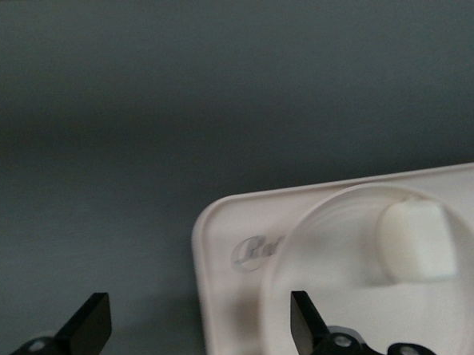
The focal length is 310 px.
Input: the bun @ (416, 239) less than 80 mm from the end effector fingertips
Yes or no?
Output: No
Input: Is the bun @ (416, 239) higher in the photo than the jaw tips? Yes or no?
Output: Yes
